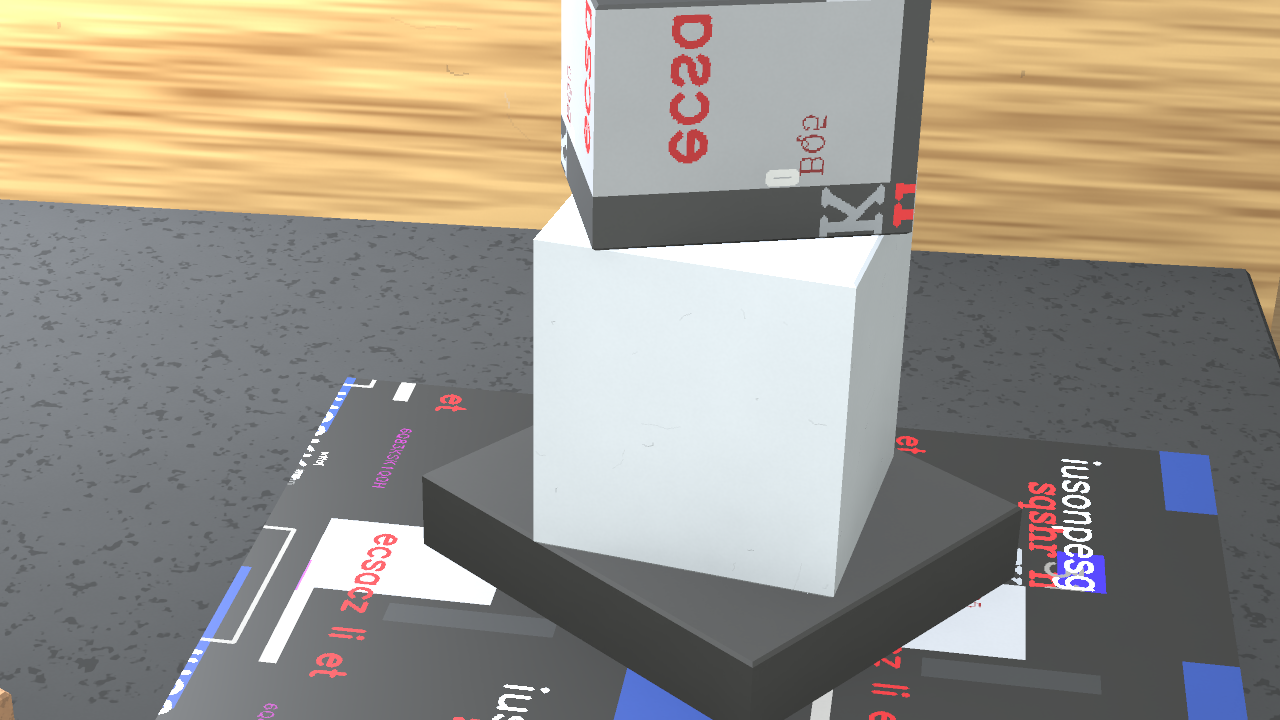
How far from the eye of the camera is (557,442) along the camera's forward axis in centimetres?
50.6

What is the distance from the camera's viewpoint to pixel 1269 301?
779mm

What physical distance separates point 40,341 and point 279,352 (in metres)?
0.075

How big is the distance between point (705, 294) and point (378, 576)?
12.1 centimetres

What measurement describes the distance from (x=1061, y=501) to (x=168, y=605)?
230 millimetres

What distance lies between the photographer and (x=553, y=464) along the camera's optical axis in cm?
50.8

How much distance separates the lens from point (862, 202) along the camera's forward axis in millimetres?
483

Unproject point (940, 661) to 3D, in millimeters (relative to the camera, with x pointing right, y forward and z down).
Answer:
(69, 519, 69)

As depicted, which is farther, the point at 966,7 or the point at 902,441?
the point at 966,7

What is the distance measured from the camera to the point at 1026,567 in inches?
21.83

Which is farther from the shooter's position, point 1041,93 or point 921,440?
point 1041,93

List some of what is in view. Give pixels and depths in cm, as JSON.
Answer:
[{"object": "box", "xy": [715, 399], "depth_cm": 48.8}]

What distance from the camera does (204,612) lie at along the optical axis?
0.578m

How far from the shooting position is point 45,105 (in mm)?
785

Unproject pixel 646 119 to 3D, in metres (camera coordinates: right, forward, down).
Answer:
(0.001, 0.465, -0.049)

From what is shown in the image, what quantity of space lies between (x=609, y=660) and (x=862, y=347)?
0.094 metres

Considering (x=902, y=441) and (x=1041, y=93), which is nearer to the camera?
(x=902, y=441)

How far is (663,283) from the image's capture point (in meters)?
0.480
